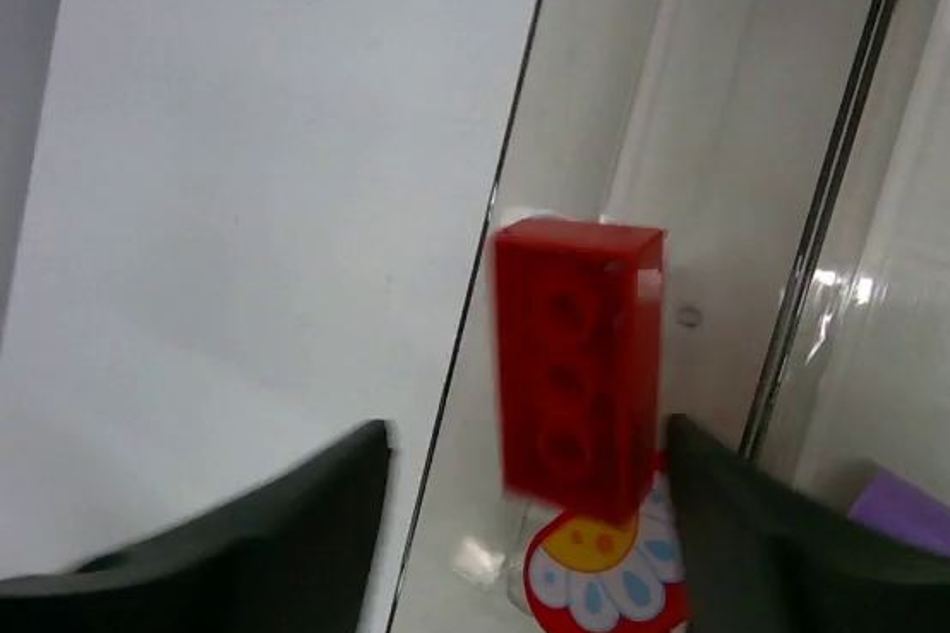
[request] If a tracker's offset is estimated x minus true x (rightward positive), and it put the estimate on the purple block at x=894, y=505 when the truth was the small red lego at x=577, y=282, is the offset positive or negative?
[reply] Positive
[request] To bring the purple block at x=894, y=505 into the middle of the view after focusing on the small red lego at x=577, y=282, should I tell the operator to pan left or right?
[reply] Right
